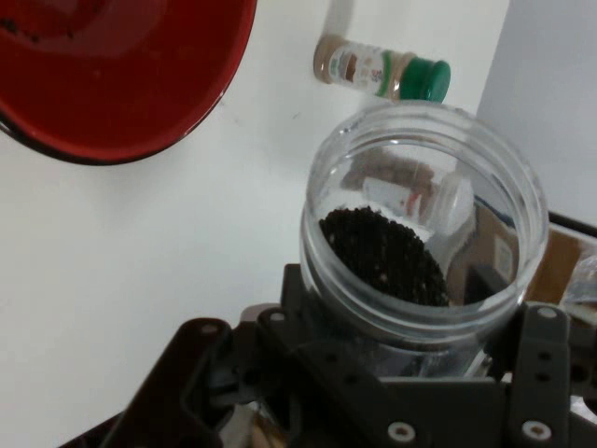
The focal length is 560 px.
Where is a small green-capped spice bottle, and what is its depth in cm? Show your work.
Location: (393, 75)
Endpoints: (315, 56), (447, 87)
Size in the image = sqrt((447 - 315)**2 + (87 - 56)**2) = 136 px
True size ~ 10.5 cm
Distance from the camera = focal length * true size / size in the image = 560 * 10.5 / 136 = 43.2 cm
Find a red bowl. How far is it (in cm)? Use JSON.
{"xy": [108, 79], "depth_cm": 27.5}
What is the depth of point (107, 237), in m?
0.337
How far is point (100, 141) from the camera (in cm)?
23.9
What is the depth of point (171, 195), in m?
0.368
